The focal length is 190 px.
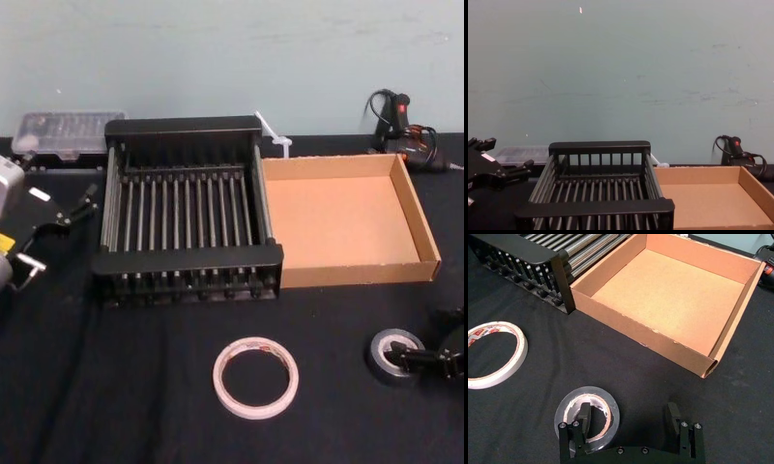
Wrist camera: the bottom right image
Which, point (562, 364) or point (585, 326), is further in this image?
point (585, 326)

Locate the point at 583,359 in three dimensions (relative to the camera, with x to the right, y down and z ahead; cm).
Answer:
(-4.8, 0.9, 23.1)

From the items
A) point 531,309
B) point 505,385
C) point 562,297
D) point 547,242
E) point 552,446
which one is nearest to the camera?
point 552,446

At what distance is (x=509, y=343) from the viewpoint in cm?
24.6

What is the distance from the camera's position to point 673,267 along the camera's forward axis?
12.87 inches

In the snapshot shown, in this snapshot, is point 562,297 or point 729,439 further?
point 562,297

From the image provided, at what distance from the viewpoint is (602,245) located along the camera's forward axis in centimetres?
26.8

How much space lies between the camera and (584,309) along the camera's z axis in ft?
0.865

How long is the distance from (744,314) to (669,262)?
0.510ft

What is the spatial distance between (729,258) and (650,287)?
0.129 m

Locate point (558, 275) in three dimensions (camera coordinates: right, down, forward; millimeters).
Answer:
(-75, -89, 220)

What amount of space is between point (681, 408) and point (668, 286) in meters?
0.195

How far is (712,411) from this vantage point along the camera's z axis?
0.195 m

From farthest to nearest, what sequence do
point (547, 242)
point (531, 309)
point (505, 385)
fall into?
point (547, 242) > point (531, 309) > point (505, 385)

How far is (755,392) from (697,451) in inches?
4.57

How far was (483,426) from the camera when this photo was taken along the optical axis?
0.625 feet

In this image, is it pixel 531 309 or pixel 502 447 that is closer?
pixel 502 447

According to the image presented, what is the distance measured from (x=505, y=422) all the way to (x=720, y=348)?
233 millimetres

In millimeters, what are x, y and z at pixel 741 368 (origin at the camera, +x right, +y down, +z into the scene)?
(142, 20, 222)

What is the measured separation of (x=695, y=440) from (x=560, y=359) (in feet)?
0.557

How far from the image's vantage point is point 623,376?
21.8 centimetres

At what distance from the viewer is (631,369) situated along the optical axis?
222 mm

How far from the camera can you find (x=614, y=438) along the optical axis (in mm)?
182
